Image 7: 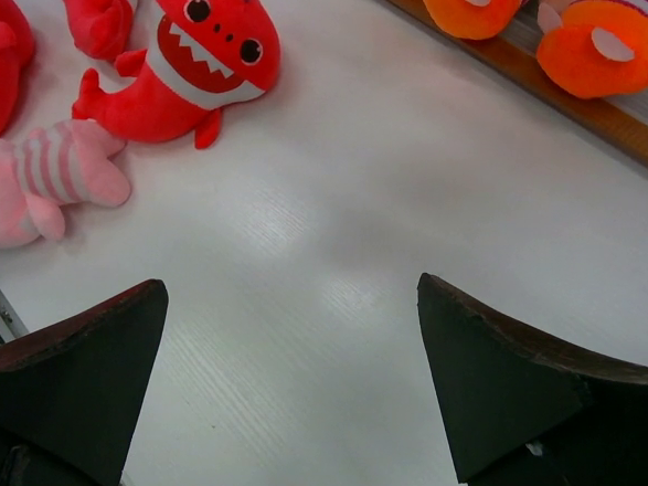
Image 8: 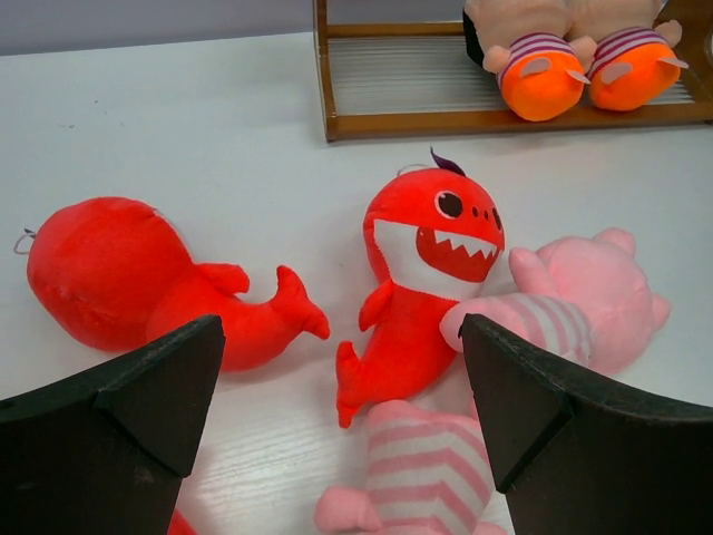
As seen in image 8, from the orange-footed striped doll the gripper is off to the left.
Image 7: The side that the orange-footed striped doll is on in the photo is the right.
